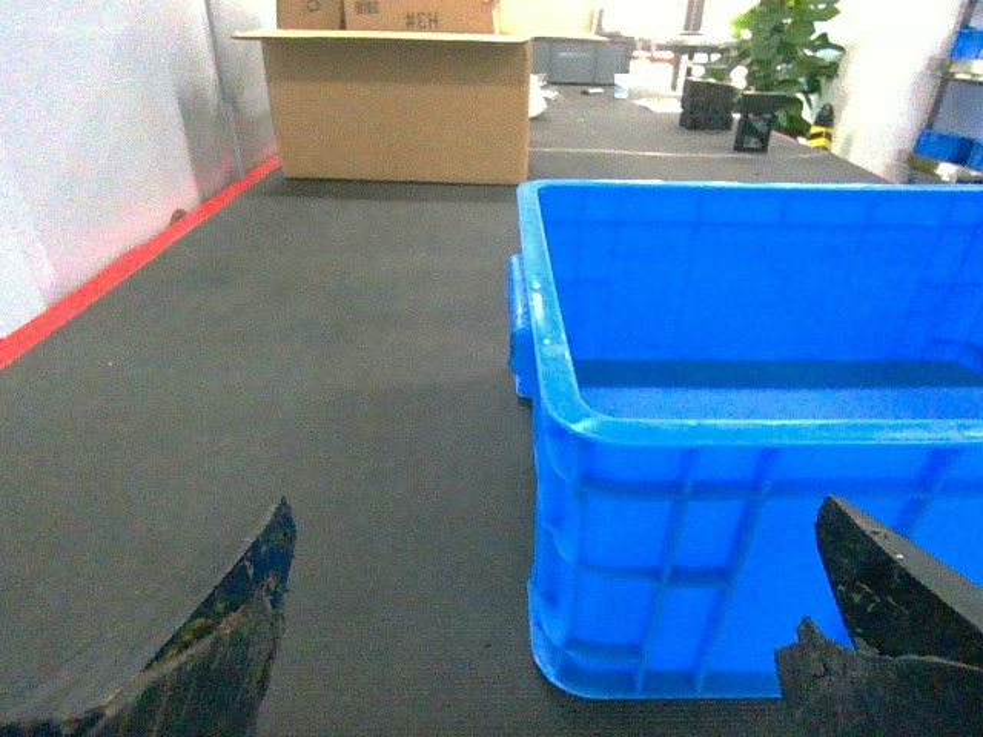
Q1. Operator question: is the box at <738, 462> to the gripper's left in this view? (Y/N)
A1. N

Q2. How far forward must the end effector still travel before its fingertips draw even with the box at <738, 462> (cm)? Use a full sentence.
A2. In the pointing direction, the distance still to close between the jaws and the box at <738, 462> is 10.1 cm.

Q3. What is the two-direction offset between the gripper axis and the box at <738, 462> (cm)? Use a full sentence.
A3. To center the box at <738, 462> on the tool axis, the gripper moves 7.5 cm right and 6.7 cm down.

